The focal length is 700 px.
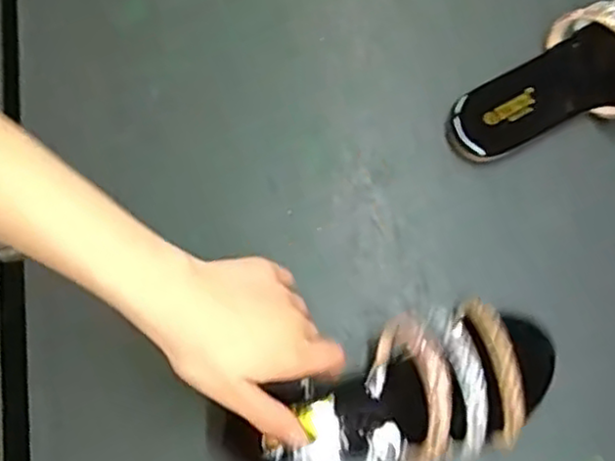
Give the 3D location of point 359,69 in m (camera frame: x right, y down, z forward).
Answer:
(0.044, -0.137, 0.599)

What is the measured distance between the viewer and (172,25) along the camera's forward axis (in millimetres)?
597

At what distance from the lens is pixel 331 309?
0.540 metres

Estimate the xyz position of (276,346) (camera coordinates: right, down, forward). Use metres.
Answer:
(-0.018, 0.068, 0.413)

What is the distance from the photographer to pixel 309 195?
0.566 meters

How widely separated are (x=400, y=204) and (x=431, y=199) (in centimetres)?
2.6

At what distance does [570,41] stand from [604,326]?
239 millimetres

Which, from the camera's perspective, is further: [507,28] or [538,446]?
[507,28]

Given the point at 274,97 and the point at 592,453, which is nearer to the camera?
the point at 592,453

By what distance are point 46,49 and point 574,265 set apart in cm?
47.0

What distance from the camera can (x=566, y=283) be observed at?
557 mm

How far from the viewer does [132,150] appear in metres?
0.581

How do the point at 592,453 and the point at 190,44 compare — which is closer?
the point at 592,453

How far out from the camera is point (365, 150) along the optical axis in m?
0.582

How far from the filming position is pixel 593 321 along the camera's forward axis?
551mm

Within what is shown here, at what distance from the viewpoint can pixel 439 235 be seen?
558 mm

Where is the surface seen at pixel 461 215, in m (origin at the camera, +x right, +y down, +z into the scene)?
(0.124, -0.012, 0.561)

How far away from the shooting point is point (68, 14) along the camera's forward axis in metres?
0.601

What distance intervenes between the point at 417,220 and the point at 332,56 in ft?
0.527

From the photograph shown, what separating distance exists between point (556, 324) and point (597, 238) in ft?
0.263

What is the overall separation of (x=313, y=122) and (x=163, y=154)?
12.7 centimetres
